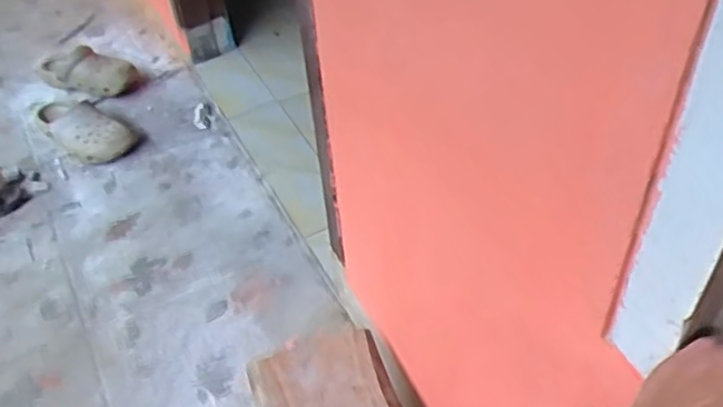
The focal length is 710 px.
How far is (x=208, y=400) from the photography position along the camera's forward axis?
3.510ft

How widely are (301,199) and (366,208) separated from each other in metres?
0.300

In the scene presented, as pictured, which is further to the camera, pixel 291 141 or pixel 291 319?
pixel 291 141

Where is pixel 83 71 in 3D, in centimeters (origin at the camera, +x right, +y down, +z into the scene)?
(-59.5, -28.3, 151.4)

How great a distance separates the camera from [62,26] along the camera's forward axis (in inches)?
72.52

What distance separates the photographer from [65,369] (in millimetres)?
1126

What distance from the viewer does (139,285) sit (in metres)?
1.189

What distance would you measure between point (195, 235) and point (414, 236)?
451 mm

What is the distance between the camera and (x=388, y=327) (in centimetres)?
110.6

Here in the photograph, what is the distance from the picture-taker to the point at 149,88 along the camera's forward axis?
1562 mm

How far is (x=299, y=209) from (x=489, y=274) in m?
0.381

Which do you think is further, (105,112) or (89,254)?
(105,112)

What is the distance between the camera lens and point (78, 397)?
111.0 cm

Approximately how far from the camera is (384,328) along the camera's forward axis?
1.111 m

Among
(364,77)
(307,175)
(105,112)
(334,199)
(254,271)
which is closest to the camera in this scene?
(364,77)

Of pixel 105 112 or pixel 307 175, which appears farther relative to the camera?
pixel 105 112

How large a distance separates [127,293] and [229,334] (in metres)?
0.198

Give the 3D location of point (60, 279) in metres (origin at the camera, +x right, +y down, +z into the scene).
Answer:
(-0.536, 0.136, 1.257)

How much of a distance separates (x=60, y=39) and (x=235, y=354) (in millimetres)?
1082

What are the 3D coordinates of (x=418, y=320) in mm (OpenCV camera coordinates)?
(89, 182, 1096)

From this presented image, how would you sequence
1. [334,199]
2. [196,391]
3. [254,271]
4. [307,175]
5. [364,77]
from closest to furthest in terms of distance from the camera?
1. [364,77]
2. [334,199]
3. [196,391]
4. [254,271]
5. [307,175]

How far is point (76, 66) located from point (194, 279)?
0.628 m

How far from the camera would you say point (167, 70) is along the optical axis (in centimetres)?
159.4
